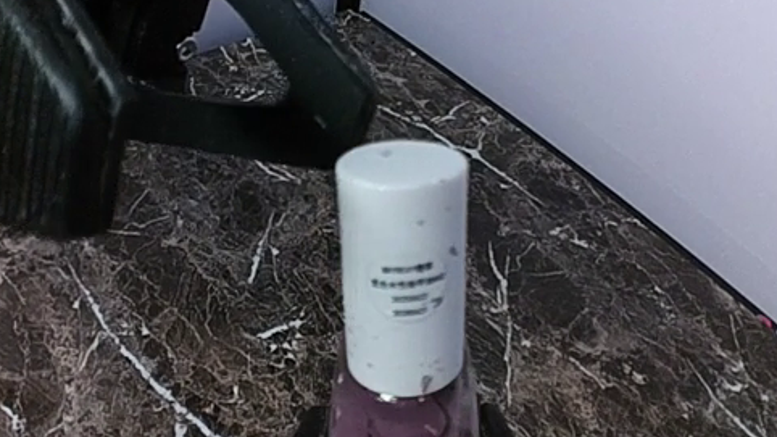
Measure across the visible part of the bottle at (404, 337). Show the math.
Physical size ≈ 1.6 cm
Edges: (344, 337), (463, 337)
Apparent size = 463 - 344 = 119 px
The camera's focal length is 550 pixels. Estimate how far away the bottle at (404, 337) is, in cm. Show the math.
Depth = focal length * physical size / apparent size = 550 * 1.6 / 119 = 7.4 cm
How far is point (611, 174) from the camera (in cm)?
63.1
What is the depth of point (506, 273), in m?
0.506
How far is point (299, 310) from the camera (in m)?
0.447
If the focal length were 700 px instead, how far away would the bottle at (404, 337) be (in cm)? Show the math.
Depth = focal length * physical size / apparent size = 700 * 1.6 / 119 = 9.4 cm
